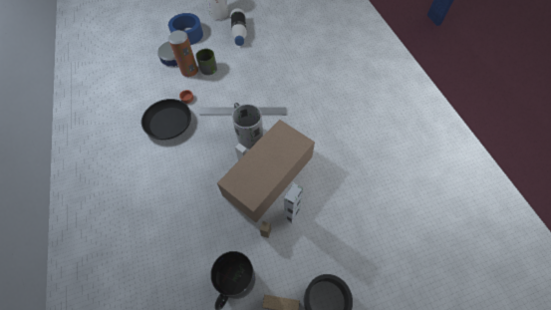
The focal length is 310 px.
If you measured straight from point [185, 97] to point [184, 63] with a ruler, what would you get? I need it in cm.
10 cm
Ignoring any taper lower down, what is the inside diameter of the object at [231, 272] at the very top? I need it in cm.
8 cm
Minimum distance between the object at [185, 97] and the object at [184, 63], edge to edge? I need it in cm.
6 cm
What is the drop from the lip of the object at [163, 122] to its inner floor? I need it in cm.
2 cm
